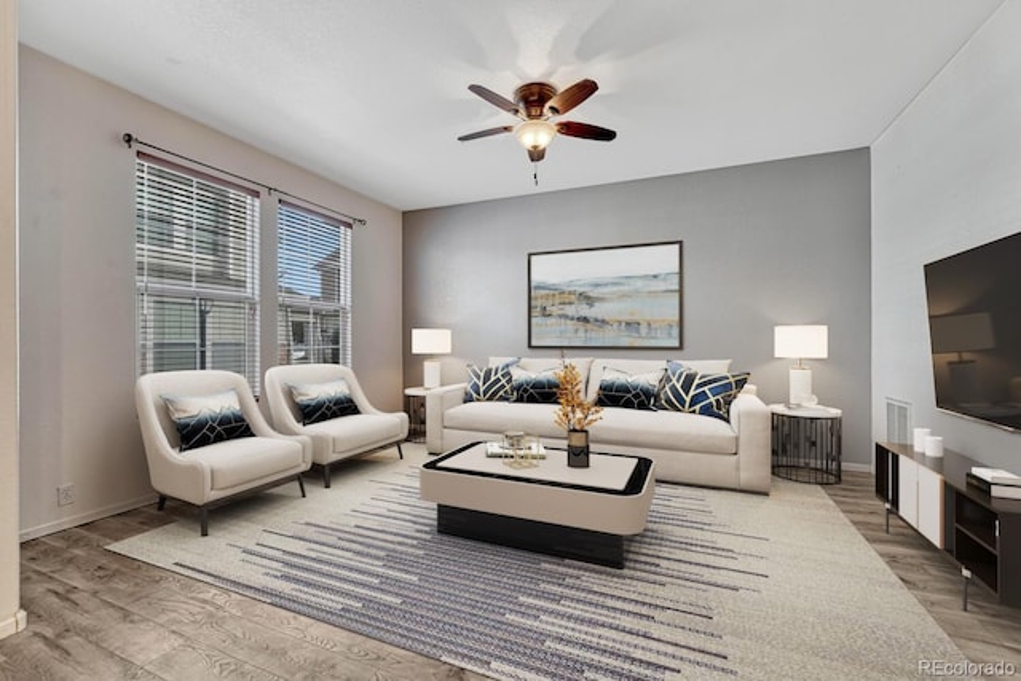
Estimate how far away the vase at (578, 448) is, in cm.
263.9
